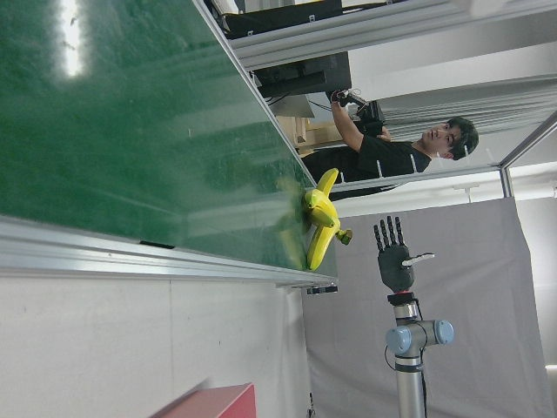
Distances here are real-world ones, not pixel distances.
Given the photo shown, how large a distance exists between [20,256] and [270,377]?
1.14 meters

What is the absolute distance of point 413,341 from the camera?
1.20 metres

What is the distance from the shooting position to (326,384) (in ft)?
5.71

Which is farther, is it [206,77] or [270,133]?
[270,133]

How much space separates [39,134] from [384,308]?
1.69 metres

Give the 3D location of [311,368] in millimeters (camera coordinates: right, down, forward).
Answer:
(138, 704, 1770)

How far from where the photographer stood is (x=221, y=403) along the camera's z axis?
63.8cm

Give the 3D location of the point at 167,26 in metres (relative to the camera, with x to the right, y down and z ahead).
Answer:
(-0.092, -0.150, 0.330)

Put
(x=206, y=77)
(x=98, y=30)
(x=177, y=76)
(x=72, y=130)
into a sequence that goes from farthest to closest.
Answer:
1. (x=206, y=77)
2. (x=177, y=76)
3. (x=98, y=30)
4. (x=72, y=130)

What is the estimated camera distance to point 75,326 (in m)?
0.47

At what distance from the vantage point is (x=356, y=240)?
5.840 feet

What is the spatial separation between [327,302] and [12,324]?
4.919 feet

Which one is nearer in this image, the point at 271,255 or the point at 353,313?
the point at 271,255

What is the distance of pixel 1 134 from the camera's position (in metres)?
0.17

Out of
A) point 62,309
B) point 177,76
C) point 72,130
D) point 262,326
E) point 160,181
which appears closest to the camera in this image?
point 72,130

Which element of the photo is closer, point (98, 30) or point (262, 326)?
point (98, 30)

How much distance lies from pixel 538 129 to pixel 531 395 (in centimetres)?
101.5

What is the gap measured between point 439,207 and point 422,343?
717 mm

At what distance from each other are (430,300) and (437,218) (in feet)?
1.16

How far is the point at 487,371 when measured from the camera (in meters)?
1.58

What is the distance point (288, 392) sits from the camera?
1.40m

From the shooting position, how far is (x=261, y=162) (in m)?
0.59

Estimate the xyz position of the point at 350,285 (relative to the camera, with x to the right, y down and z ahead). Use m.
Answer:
(0.309, 0.333, 1.761)
